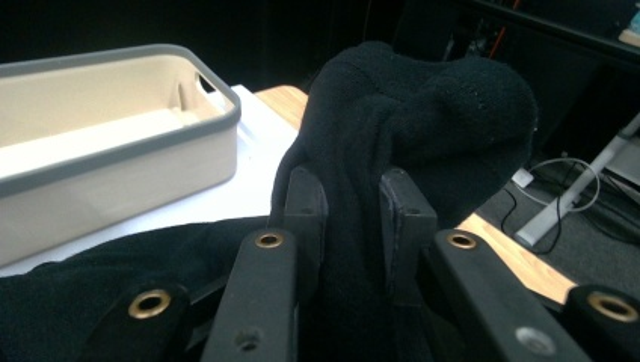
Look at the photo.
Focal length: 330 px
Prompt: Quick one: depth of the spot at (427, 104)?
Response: Looks like 98 millimeters.

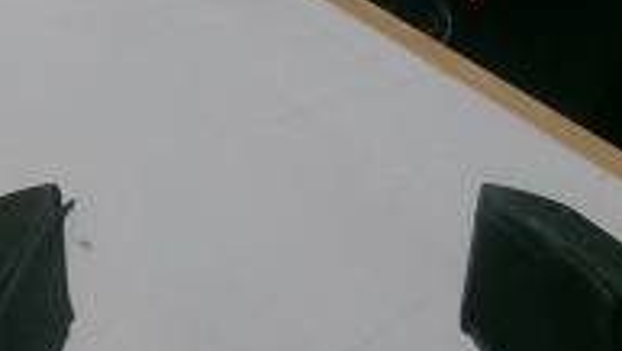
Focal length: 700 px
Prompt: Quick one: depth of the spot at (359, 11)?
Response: Looks like 590 millimeters.

